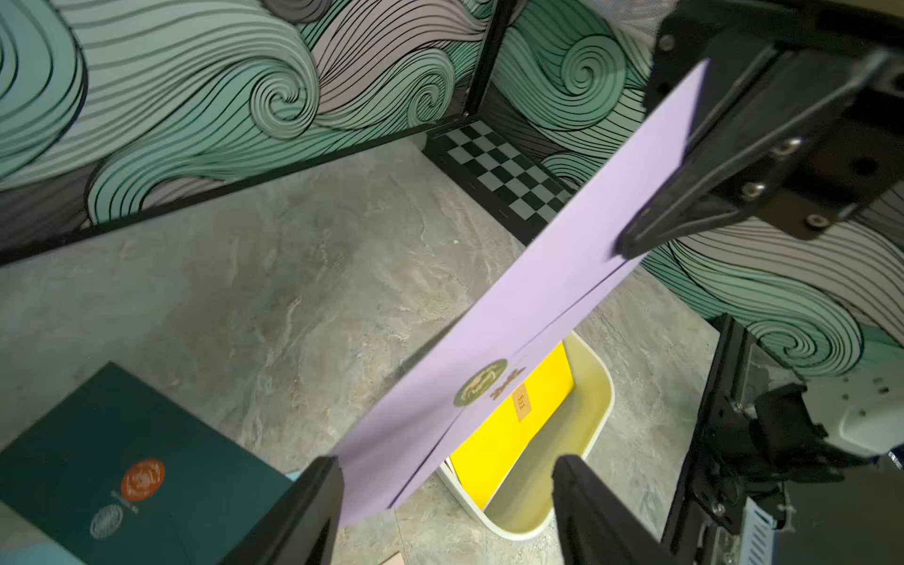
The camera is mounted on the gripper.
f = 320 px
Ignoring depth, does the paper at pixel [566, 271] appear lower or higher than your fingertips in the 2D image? In the 2D image, the paper at pixel [566, 271] appears higher than the fingertips.
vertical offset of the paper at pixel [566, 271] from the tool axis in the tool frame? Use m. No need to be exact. The TCP, moving up or down in the end effector's frame to center on the paper at pixel [566, 271], needs to go 0.04 m up.
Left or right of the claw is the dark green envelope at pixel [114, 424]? Hmm, left.
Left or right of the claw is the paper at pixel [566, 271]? Hmm, right.
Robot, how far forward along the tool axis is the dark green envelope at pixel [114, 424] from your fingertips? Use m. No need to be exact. 0.15 m.
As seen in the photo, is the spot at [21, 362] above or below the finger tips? The spot at [21, 362] appears above the finger tips in the photo.
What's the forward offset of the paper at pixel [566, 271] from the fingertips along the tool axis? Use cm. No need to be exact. 5 cm or so.
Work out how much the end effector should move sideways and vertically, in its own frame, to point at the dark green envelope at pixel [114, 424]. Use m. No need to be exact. The gripper should go 0.31 m to the left and 0.15 m down.
